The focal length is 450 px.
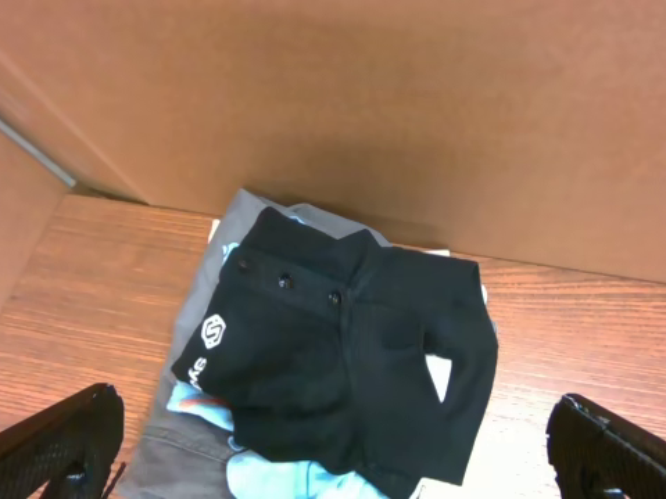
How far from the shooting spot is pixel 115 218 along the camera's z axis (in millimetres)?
549

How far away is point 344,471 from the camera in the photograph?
1.000 feet

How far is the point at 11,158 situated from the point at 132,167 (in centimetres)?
14.2

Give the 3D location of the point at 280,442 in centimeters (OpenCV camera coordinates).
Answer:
(-3.5, 13.2, 30.7)

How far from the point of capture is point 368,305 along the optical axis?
1.070ft

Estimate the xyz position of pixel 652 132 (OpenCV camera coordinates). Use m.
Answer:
(0.202, -0.074, 0.279)

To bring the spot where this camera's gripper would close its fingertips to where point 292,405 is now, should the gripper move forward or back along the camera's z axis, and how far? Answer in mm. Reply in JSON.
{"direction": "forward", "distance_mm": 217}

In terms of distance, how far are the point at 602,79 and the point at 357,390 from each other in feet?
0.799

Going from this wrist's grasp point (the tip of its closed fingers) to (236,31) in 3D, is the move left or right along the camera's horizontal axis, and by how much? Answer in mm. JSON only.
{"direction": "left", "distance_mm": 56}

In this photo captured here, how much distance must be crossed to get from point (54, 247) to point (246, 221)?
0.934 ft

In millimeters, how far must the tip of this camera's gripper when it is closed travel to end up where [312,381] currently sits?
228

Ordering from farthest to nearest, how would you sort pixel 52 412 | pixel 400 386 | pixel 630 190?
pixel 630 190, pixel 400 386, pixel 52 412

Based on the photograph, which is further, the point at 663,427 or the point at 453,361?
the point at 663,427

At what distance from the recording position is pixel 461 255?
0.504 metres

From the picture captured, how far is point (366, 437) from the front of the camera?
0.305m

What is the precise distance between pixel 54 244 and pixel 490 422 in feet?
1.712

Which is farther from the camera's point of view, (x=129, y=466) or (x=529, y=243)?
(x=529, y=243)

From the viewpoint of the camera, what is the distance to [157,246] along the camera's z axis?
1.733 ft

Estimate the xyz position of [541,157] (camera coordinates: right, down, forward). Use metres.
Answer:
(0.150, -0.066, 0.321)

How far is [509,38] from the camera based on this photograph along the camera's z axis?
0.232 m

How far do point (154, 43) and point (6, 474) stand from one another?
28.1cm

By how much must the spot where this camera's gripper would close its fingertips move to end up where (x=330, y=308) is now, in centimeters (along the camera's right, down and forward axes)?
(-0.2, 0.9, 23.3)

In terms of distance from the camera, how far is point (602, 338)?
45.7 centimetres

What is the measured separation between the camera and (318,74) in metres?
0.282

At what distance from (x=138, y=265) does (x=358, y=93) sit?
1.152 ft

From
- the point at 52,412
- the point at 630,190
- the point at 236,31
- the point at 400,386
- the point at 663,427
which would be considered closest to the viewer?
the point at 52,412
